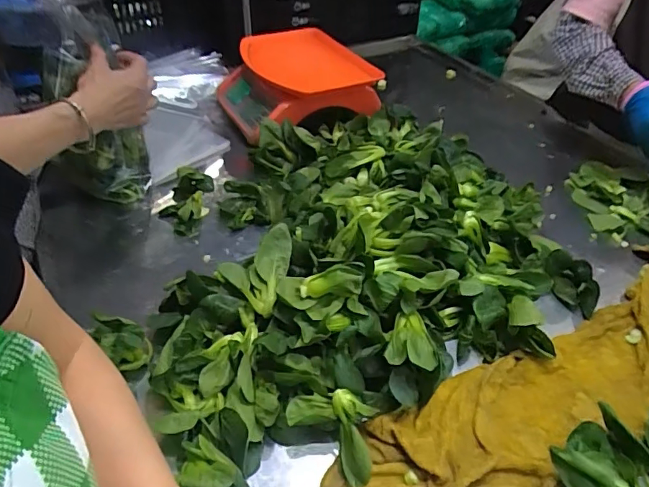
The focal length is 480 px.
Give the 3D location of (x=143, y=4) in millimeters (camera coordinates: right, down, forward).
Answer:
(-445, -587, 1183)

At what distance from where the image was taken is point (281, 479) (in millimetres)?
499

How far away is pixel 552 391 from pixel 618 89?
0.570 meters

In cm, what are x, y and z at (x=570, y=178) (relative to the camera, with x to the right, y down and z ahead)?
(47.1, -12.4, 92.2)

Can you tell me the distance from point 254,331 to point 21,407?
379 mm

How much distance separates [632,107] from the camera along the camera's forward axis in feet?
2.707

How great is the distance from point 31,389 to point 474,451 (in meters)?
0.438

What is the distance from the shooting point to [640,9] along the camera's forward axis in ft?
2.744

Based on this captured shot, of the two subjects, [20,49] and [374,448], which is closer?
[374,448]

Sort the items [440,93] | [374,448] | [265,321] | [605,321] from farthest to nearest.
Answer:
[440,93] > [605,321] > [265,321] > [374,448]

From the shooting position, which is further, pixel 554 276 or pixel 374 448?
pixel 554 276

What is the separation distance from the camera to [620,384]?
59.1 cm

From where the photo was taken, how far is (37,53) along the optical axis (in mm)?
796

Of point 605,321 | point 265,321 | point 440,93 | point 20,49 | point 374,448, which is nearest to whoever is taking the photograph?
point 374,448

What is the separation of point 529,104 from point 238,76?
2.194 ft

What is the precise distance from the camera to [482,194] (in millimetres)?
680

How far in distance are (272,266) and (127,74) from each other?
1.088 ft

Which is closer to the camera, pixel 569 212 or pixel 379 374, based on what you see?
pixel 379 374

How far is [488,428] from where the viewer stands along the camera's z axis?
53.3 cm

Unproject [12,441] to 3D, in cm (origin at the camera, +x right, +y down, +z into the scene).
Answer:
(-12.2, 7.8, 18.9)

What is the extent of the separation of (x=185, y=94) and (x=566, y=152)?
0.891 meters

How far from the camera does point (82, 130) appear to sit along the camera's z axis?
558mm

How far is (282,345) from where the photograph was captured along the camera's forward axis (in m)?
0.518
